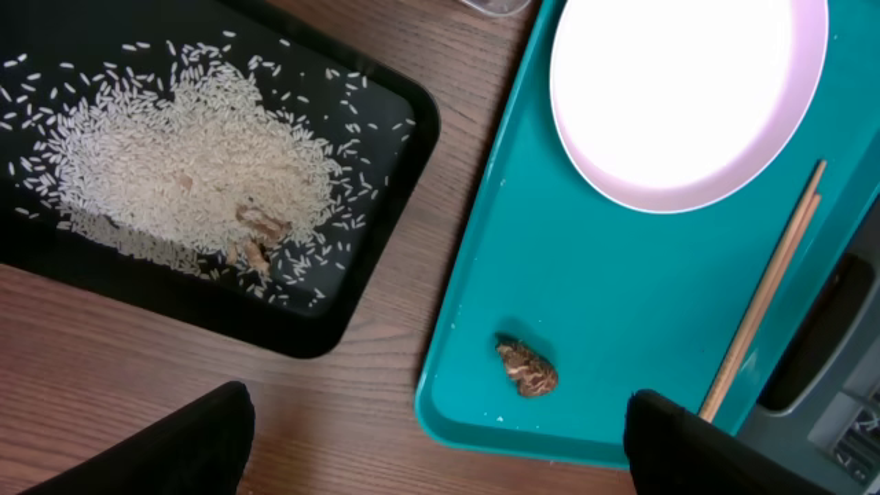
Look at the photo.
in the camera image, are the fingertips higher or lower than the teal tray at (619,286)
lower

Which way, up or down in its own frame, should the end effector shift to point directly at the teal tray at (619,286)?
down

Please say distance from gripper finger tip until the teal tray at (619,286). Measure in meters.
0.291 m

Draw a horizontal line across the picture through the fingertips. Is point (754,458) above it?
no

